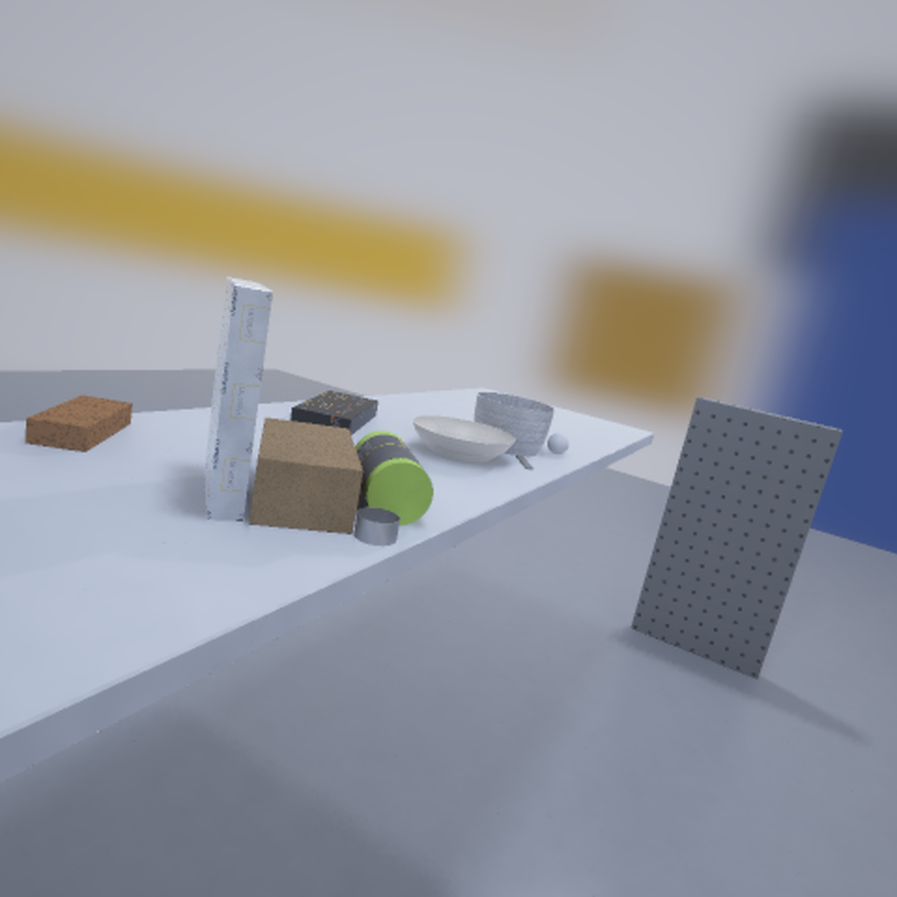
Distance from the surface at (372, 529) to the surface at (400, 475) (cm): 7 cm
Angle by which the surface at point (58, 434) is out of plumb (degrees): 1°
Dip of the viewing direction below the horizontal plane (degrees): 13°
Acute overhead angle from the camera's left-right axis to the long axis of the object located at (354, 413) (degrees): 84°
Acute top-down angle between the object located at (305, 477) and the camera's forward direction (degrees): 16°
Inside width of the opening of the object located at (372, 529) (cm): 4 cm
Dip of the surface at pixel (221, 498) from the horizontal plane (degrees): 90°
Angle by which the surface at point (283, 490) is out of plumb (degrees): 0°
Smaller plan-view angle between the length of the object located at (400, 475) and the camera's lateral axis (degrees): 75°
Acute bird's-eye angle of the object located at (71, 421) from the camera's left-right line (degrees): 83°
